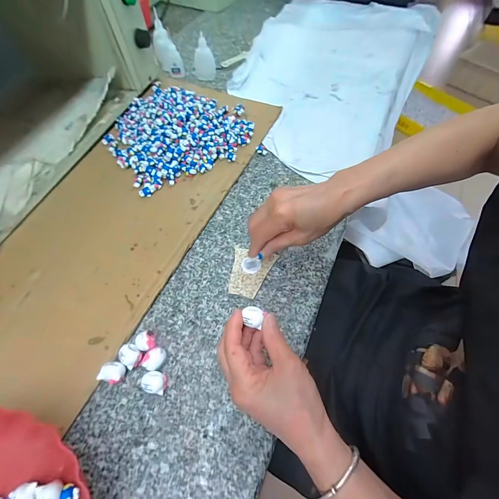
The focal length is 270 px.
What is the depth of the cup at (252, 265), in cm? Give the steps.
Edges: (241, 265), (261, 265)
Physical size ≈ 2.8 cm
Apparent size = 261 - 241 = 20 px
Depth = focal length * physical size / apparent size = 270 * 2.8 / 20 = 37.8 cm
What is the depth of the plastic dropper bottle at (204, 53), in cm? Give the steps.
Edges: (201, 31), (201, 80)
Physical size ≈ 11.1 cm
Apparent size = 80 - 31 = 49 px
Depth = focal length * physical size / apparent size = 270 * 11.1 / 49 = 61.2 cm
